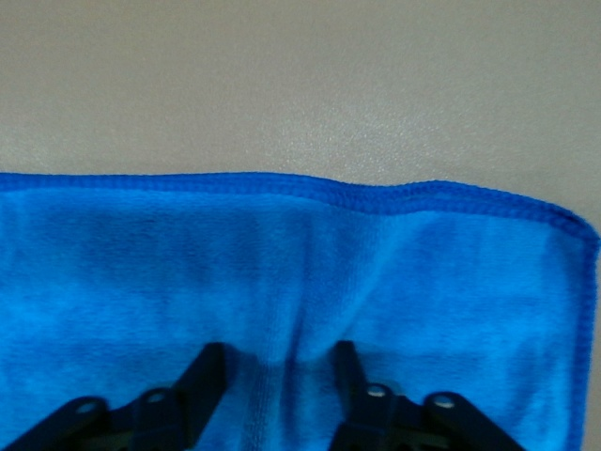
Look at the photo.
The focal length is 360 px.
Along the viewing direction, how far away is the spot at pixel (256, 76)?
The spot at pixel (256, 76) sits about 14.3 centimetres away.
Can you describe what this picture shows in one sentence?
A blue cloth with a darker blue stitched edge lies on a plain beige-grey surface, with two black gripper fingers over it at the bottom of the picture.
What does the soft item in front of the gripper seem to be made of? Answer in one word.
Fabric
In this picture, how far from the camera is the towel at pixel (283, 254)?
Roughly 14.0 centimetres from the viewpoint.
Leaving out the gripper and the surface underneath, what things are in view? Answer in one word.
Cloth
Does the spot at pixel (11, 280) fall at a range of less than 8 centimetres from the camera?
No
